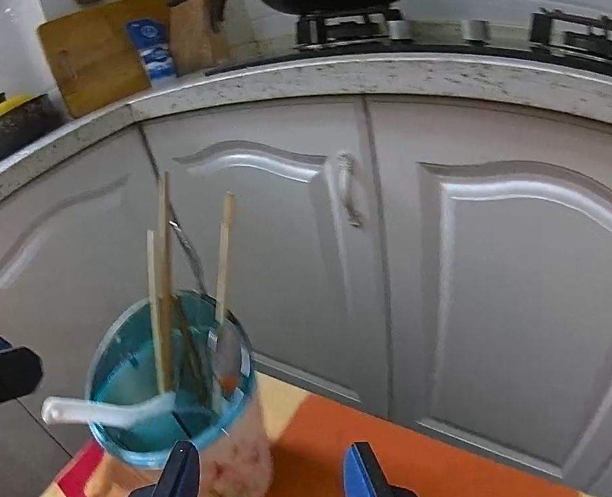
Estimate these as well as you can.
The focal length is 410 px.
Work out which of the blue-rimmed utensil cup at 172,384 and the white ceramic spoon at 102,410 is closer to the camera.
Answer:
the white ceramic spoon
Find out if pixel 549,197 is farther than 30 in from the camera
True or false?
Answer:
false
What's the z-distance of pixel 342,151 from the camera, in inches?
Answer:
approx. 20.6 in
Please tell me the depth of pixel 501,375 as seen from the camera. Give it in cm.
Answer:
approx. 55.6 cm
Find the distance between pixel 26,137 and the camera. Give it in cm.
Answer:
approx. 77.3 cm
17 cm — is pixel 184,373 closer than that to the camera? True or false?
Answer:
false
